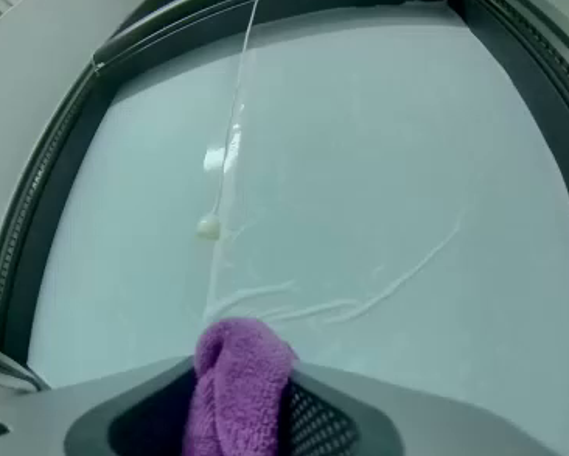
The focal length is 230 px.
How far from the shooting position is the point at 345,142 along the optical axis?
24.7 cm

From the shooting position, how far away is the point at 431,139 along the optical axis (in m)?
0.23

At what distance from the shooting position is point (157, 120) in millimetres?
357

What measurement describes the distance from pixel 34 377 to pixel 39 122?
562 mm

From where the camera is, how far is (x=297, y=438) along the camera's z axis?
0.07 meters

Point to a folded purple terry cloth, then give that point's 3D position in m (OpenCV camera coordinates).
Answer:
(240, 392), at (-0.014, 0.059, 0.071)

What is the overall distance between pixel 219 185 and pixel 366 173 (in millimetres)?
158

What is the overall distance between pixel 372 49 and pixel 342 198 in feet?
0.83

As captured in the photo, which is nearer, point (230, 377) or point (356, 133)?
point (230, 377)

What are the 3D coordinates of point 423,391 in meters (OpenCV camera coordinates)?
(0.112, 0.120, 0.149)

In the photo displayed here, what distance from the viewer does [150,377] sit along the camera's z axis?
0.07m

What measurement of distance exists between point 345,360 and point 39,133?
71.6cm

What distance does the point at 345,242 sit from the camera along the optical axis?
0.682 ft

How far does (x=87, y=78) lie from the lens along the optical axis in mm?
390

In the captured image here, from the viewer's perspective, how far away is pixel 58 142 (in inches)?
13.16

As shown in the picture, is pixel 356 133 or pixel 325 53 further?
pixel 325 53

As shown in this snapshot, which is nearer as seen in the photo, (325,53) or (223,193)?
(223,193)

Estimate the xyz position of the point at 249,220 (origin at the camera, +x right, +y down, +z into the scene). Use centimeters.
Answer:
(-3.5, -0.8, 23.8)
